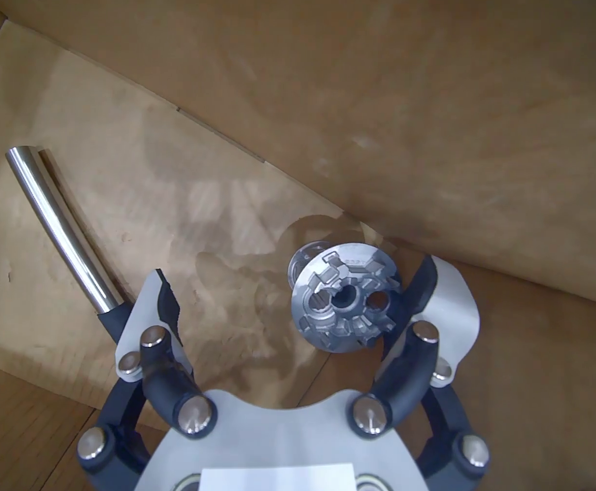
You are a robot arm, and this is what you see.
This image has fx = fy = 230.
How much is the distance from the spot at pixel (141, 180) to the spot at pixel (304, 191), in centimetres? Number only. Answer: 10.2
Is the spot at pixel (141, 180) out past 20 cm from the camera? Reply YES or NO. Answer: NO
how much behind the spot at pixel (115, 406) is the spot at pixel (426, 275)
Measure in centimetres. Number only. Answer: 2.4
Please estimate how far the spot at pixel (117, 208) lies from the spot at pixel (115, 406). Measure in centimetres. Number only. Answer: 11.4
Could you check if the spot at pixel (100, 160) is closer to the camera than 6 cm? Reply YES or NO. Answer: NO
